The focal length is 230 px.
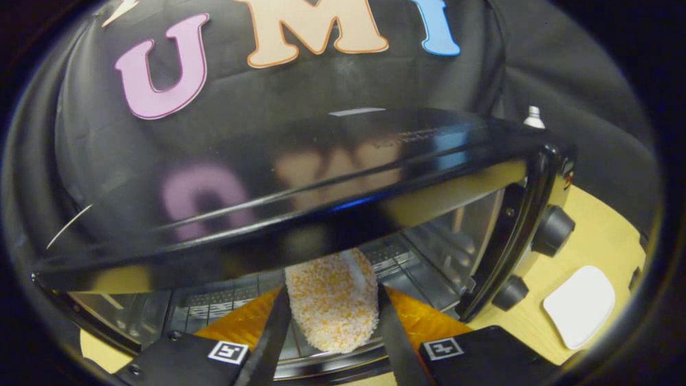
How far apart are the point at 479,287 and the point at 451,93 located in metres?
0.70

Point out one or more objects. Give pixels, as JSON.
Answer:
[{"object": "pale wooden table", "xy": [605, 241]}, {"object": "wire rack", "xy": [219, 300]}, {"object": "black glossy toaster oven", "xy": [302, 173]}]

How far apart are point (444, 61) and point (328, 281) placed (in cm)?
76.2

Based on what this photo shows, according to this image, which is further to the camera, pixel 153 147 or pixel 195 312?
pixel 153 147

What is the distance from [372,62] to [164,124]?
0.55m

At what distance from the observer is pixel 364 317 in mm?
99

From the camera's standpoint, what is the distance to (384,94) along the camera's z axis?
1.780 feet

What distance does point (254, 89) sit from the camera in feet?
1.43

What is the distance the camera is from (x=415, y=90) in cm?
56.3

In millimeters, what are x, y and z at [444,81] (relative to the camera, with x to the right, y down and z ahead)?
(320, -404, 576)

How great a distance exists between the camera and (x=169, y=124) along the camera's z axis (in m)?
0.40

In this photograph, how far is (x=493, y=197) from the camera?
0.341 feet

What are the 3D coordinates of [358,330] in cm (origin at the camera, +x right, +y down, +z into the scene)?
(0.9, 8.1, 9.6)

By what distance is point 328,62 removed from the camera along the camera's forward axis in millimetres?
458

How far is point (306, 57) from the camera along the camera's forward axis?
1.430ft

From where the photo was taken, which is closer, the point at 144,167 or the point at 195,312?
the point at 195,312

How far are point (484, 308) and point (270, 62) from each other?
0.60 m

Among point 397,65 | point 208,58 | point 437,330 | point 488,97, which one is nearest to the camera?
point 437,330
